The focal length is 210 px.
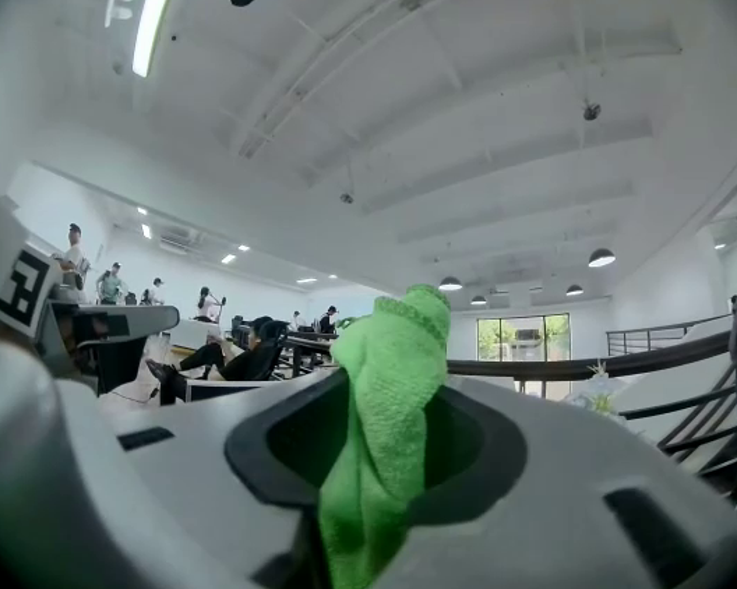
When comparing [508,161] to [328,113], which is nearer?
[328,113]

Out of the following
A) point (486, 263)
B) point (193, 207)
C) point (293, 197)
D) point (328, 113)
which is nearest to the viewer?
point (328, 113)

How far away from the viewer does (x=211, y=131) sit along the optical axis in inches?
77.08

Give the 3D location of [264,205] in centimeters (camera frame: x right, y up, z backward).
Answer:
(-164.9, 135.0, -291.3)

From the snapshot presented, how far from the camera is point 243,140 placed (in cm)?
212.7

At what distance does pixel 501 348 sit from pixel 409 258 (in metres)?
3.711

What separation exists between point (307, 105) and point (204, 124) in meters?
1.507

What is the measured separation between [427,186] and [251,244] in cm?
293.0

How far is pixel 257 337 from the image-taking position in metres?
1.355

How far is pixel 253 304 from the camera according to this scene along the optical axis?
17.228 feet

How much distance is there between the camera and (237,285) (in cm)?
519.9

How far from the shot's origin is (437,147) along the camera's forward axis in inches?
90.89

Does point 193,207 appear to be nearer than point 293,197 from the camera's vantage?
Yes

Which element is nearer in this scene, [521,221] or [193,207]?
[193,207]

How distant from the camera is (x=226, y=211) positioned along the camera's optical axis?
253.4cm

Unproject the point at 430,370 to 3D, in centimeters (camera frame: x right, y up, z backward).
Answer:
(2.8, -3.5, -9.2)

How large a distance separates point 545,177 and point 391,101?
254.7 centimetres

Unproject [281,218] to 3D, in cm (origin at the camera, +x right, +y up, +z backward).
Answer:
(-144.2, 121.5, -314.5)

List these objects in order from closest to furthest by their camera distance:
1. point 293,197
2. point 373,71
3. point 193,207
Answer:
point 373,71
point 193,207
point 293,197

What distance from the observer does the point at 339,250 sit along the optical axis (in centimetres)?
401.0

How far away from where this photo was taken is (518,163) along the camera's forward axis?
2226mm

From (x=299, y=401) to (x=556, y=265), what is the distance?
20.481ft

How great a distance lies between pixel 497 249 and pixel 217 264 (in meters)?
7.001
